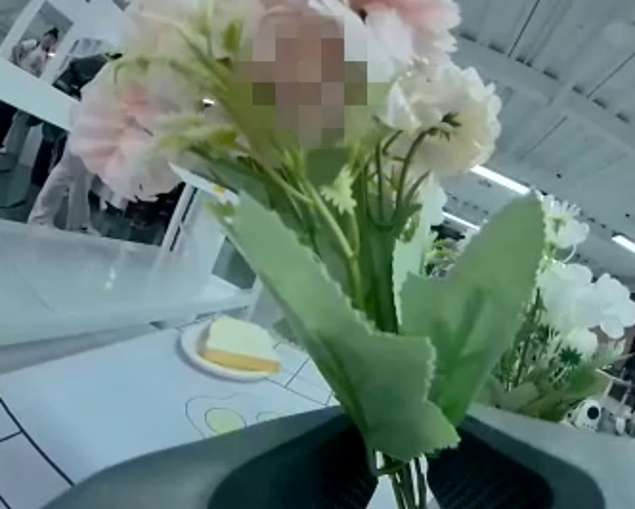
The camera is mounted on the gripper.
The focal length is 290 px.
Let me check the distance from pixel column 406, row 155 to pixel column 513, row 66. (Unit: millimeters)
2568

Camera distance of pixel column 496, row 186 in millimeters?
3038

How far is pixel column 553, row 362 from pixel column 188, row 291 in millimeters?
1235

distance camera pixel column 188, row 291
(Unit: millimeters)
1175

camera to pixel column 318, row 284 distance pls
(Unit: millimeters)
70

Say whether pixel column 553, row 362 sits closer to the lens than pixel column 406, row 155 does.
no

